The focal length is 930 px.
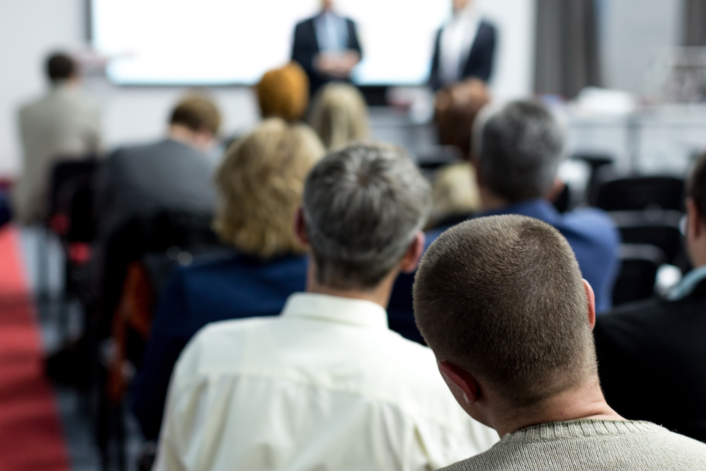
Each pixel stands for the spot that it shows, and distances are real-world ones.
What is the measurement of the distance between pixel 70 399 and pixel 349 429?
9.18 feet

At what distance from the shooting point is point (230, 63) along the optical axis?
338 inches

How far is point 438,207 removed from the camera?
3074 mm

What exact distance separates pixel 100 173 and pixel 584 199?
2868mm

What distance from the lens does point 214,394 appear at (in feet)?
4.90

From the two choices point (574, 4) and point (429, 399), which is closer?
point (429, 399)

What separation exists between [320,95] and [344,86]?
325mm

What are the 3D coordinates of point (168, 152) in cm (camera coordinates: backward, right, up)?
(-340, -67, 30)

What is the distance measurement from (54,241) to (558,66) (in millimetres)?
5464

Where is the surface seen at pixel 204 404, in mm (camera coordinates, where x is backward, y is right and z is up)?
(-1512, -238, -272)

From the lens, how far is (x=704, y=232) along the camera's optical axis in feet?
5.94

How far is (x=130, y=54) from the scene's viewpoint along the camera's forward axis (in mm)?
7378

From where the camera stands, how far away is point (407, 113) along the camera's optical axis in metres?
7.85

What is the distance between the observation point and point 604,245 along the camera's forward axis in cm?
235

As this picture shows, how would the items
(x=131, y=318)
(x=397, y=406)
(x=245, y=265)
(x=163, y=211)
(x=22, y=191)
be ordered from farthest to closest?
(x=22, y=191), (x=163, y=211), (x=131, y=318), (x=245, y=265), (x=397, y=406)

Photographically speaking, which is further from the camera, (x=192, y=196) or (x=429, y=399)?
(x=192, y=196)

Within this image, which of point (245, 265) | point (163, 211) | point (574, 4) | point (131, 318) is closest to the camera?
point (245, 265)

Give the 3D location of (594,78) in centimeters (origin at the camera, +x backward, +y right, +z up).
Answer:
(-994, 262, 170)

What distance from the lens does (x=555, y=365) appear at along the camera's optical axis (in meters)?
0.83

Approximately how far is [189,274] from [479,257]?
1.22 metres

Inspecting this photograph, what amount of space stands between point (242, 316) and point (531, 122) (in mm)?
1047

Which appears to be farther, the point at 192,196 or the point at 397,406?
the point at 192,196

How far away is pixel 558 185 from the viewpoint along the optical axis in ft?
8.90
